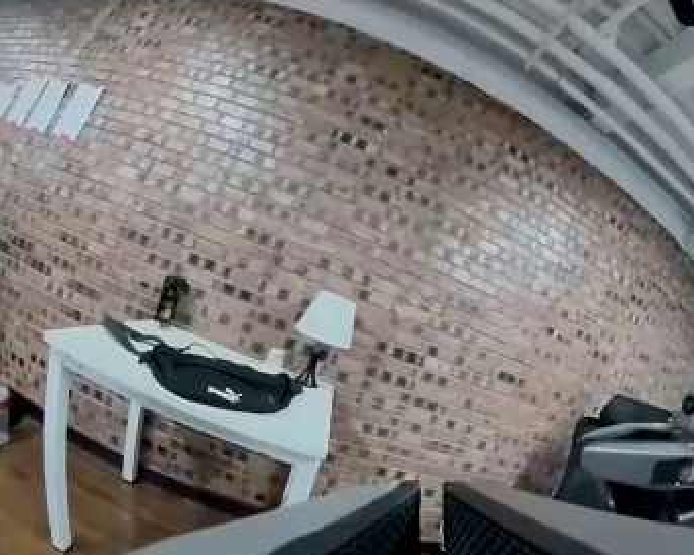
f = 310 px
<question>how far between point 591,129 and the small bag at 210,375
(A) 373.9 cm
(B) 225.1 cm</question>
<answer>B</answer>
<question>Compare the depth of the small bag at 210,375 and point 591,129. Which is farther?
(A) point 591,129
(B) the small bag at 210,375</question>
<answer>A</answer>
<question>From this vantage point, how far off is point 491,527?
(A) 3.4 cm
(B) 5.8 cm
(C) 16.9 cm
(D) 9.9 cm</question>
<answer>B</answer>
